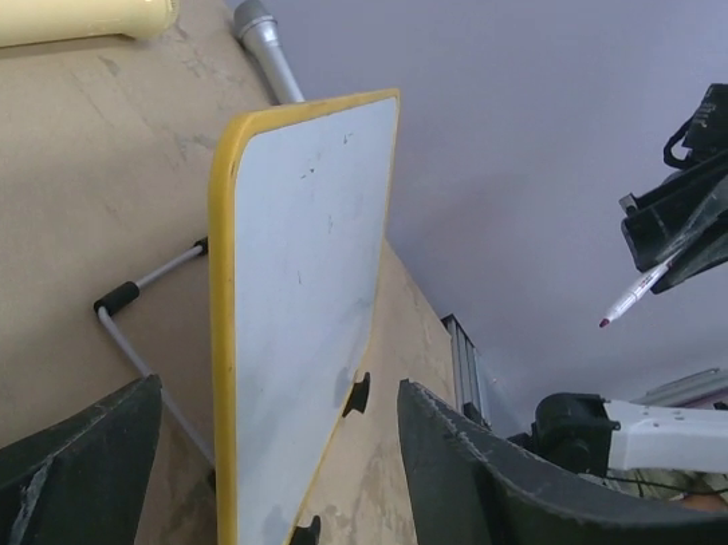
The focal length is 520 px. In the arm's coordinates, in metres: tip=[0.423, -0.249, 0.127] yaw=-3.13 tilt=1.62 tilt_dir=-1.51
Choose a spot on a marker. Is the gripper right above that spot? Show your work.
Marker: pixel (649, 279)
Spot straight below the gripper: (233, 417)
Error right in the image ≈ 0.229 m
Error up in the image ≈ 0.163 m
Image right, in the arm's axes = (cos(yaw), sin(yaw)) = (cos(-3.13), sin(-3.13)) = (-1.000, -0.012)
Image up, in the arm's axes = (-sin(yaw), cos(yaw)) = (0.012, -1.000)
Move = error right * image right + error up * image up = 0.229 * (-1.000, -0.012) + 0.163 * (0.012, -1.000) = (-0.227, -0.166) m
Goal = tip + move = (0.423, -0.249) + (-0.227, -0.166) = (0.196, -0.415) m
Length of the move = sqrt((-0.227)^2 + (-0.166)^2) = 0.281 m
Lined up (within 0.02 m)? 0.281 >= 0.02, so no
